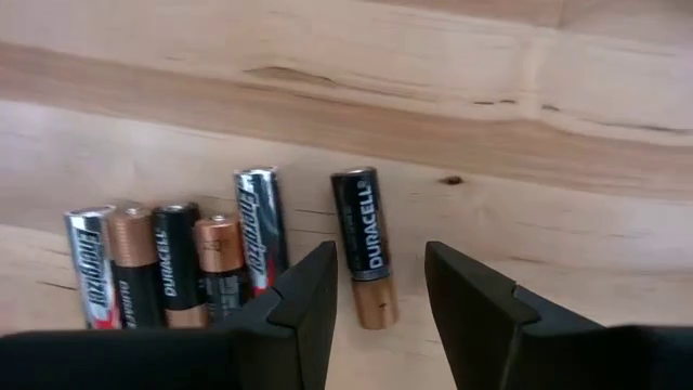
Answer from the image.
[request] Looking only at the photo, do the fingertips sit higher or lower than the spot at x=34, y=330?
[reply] higher
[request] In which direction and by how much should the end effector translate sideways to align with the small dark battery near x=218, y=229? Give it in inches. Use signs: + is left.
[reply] 2
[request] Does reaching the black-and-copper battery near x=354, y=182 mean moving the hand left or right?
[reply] left
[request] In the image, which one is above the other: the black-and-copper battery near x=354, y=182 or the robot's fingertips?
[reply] the black-and-copper battery near x=354, y=182
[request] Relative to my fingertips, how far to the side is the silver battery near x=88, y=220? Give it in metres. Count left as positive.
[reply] 0.09
